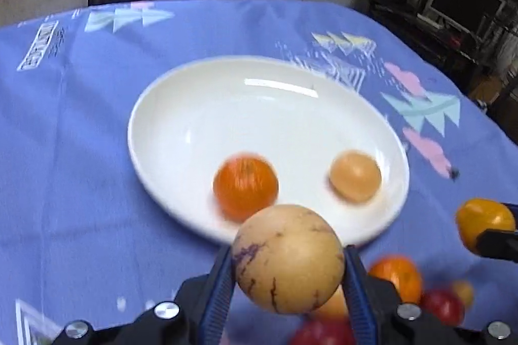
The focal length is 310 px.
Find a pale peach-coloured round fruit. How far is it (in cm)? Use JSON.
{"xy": [354, 177], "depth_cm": 25.1}
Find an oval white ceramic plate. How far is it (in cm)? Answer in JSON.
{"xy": [186, 115], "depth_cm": 29.0}
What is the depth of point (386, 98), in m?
0.432
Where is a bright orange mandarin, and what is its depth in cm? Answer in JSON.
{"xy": [245, 187], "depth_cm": 20.5}
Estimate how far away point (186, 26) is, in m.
0.447
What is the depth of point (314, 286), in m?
0.095
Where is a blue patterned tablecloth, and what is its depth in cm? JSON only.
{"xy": [34, 165], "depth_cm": 20.8}
